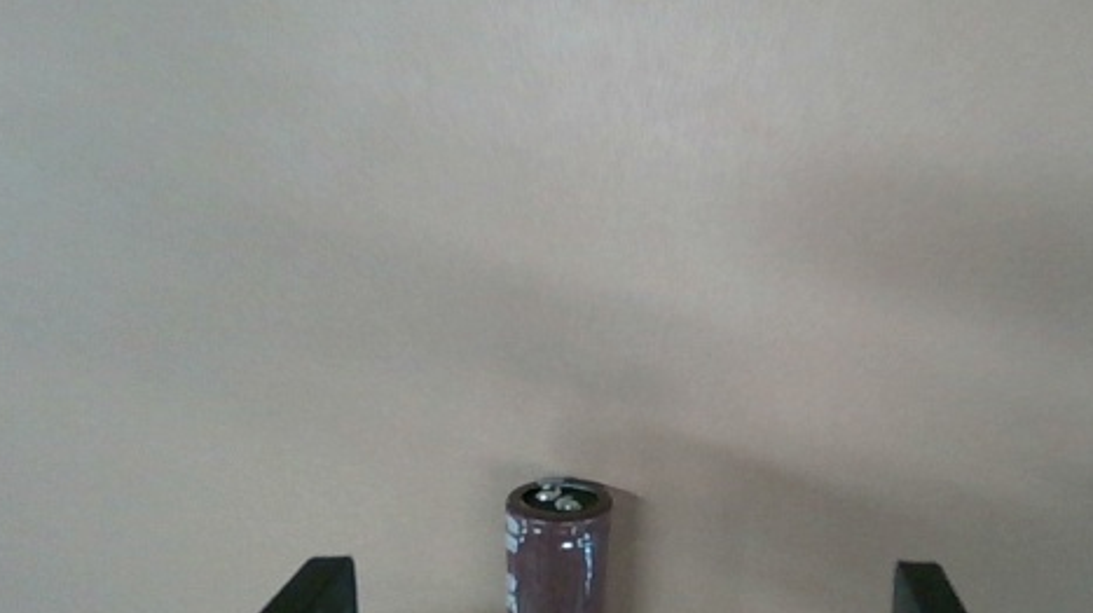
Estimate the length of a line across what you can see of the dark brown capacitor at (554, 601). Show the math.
Real size ≈ 2.9 cm
Endpoints: (507, 601), (608, 603)
Apparent size = sqrt((608 - 507)^2 + (603 - 601)^2) = 101 px
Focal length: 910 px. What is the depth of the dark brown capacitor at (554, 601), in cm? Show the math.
Distance = focal length * real size / apparent size = 910 * 2.9 / 101 = 26.1 cm
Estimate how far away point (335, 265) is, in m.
0.277
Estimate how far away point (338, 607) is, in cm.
14.4
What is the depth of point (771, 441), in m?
0.254
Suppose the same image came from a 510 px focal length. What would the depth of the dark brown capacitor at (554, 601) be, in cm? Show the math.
Distance = focal length * real size / apparent size = 510 * 2.9 / 101 = 14.6 cm
